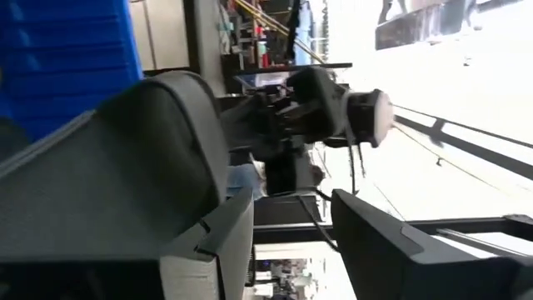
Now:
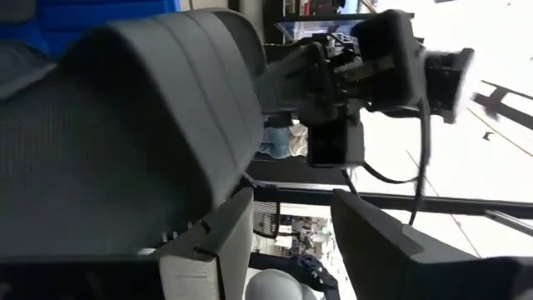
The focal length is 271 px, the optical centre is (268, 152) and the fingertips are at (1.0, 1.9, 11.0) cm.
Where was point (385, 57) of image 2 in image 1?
[313, 100]
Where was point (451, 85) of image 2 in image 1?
[370, 117]
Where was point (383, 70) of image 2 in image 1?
[313, 110]
